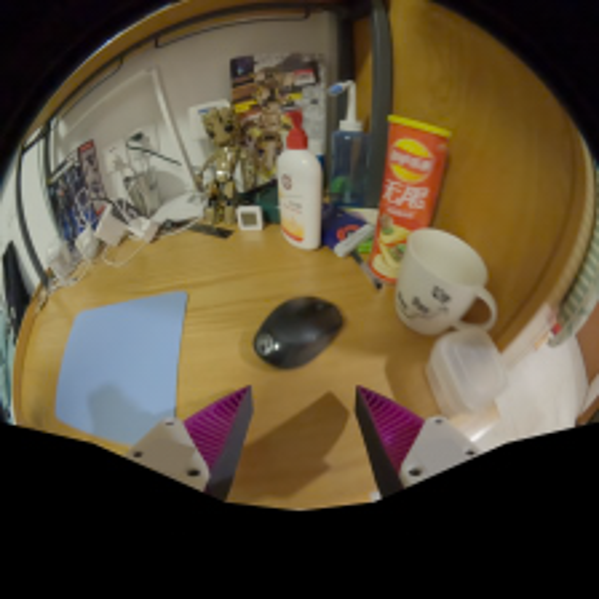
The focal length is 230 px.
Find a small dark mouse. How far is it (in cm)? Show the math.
Pixel: (295, 332)
Edges: (267, 360), (324, 303)
Size in pixels = √((324 − 267)² + (360 − 303)²) = 81 px
True size ≈ 8.2 cm
Distance from the camera = focal length × true size / size in pixels = 230 × 8.2 / 81 = 23.3 cm
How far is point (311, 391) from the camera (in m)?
0.208
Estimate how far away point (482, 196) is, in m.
0.174
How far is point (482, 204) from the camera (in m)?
0.178
